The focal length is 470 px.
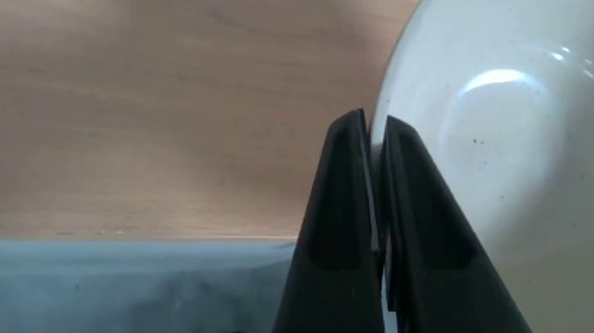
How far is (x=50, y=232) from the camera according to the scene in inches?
7.19

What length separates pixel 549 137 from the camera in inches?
7.00

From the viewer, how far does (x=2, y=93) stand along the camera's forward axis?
18.5 centimetres

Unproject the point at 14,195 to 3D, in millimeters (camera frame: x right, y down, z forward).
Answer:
(-103, 11, 180)

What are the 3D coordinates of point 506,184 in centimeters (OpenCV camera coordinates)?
(8.3, 0.7, 17.7)

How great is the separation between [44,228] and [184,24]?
0.103 meters

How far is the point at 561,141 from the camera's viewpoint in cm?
17.8

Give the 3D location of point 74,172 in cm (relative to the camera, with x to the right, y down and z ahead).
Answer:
(-8.5, 0.2, 18.8)

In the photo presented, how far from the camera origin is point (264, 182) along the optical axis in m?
0.212

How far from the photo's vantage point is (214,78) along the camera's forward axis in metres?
0.214

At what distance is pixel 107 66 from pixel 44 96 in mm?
26

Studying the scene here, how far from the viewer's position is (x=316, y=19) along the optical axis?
0.239m

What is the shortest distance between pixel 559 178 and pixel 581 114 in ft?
0.089

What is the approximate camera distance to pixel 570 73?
0.171m

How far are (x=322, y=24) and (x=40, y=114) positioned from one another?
0.135m

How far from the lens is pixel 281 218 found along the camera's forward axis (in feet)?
0.693

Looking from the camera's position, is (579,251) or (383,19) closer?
(579,251)

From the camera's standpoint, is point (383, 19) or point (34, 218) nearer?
point (34, 218)

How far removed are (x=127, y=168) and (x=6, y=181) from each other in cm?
4.1

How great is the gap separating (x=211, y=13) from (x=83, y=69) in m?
0.062
